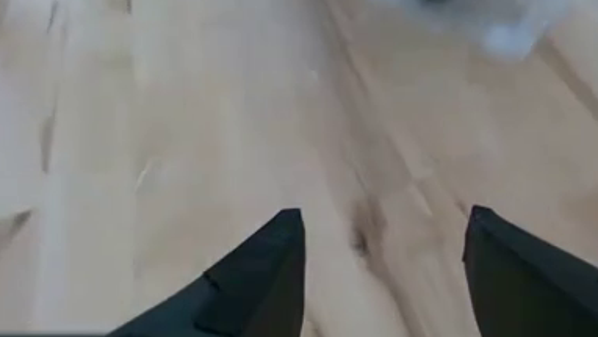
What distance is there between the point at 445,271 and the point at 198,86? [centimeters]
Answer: Estimated: 17.0 centimeters.
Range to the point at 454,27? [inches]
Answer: Depth: 11.4 inches.
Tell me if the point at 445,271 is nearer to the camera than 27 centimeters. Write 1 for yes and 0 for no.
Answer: 1
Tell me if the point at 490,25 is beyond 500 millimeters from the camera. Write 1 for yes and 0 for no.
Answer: 0
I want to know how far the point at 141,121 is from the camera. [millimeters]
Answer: Looks like 279 millimeters.
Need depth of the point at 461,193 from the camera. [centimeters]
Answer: It's roughly 22.0 centimeters from the lens.
